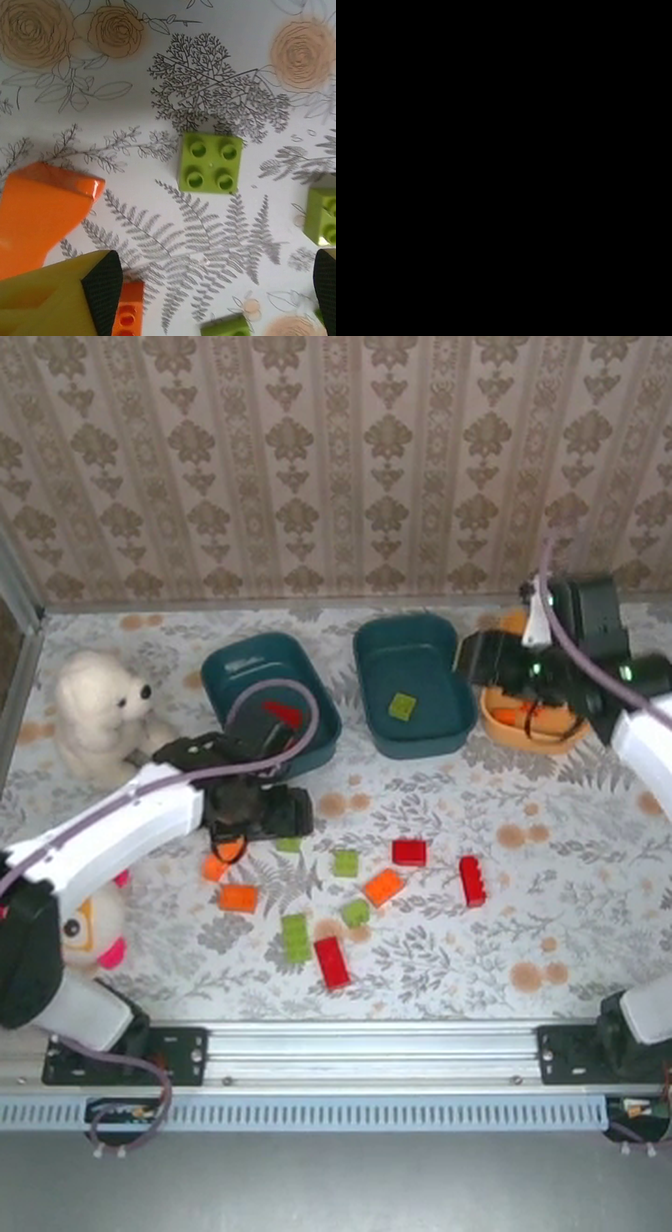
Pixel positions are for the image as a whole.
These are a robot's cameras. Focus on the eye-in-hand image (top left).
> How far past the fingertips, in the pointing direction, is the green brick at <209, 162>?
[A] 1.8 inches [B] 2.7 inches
[B] 2.7 inches
